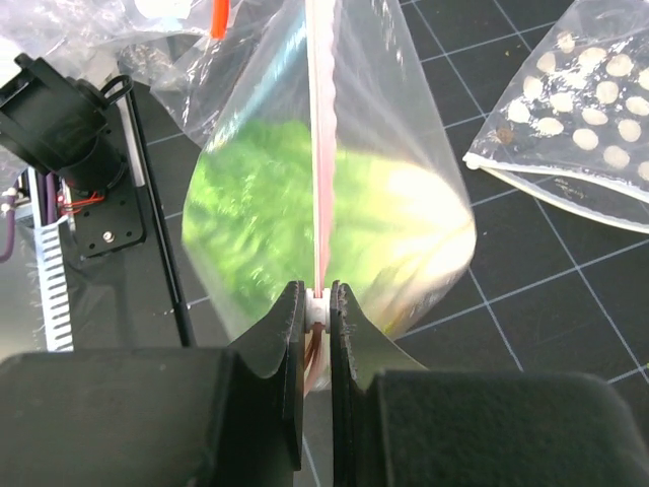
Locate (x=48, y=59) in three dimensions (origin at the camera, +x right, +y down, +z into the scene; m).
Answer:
(-0.289, -0.191, 0.408)

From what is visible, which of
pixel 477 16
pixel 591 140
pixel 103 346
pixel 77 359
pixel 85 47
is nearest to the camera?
pixel 77 359

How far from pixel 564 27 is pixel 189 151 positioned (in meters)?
0.485

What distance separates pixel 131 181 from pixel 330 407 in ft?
1.068

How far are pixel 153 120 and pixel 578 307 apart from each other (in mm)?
523

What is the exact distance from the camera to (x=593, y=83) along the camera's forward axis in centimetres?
48.4

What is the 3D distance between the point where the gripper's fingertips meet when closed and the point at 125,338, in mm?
320

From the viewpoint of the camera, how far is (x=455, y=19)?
0.535 m

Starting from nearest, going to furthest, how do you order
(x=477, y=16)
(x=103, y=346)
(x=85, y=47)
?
(x=103, y=346), (x=85, y=47), (x=477, y=16)

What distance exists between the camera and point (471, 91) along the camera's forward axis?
0.493 m

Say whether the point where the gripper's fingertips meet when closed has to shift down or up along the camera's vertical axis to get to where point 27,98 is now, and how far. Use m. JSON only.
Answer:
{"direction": "up", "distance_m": 0.137}

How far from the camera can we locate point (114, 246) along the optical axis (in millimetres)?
419

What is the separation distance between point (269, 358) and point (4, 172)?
1.764 ft

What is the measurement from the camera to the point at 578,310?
39.8 centimetres

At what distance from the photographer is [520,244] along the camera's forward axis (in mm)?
423

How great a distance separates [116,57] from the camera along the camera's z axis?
0.453 m

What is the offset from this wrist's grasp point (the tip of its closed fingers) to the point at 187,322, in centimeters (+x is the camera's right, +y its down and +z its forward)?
(-13.7, 6.2, 24.9)

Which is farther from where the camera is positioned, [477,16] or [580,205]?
[477,16]

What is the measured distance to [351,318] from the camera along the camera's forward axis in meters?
0.102

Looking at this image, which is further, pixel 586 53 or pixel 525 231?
pixel 586 53

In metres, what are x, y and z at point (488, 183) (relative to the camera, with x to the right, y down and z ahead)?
(0.184, -0.068, 0.449)

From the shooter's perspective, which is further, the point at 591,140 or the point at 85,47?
the point at 591,140

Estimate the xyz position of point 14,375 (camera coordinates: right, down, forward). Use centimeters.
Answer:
(-2.6, 1.1, 3.3)

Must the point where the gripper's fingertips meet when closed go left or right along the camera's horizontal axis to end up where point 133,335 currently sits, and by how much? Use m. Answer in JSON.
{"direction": "left", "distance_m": 0.188}

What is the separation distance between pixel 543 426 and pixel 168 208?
458 mm

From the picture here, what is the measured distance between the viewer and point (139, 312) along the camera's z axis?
0.399 metres

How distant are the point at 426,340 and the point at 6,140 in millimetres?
411
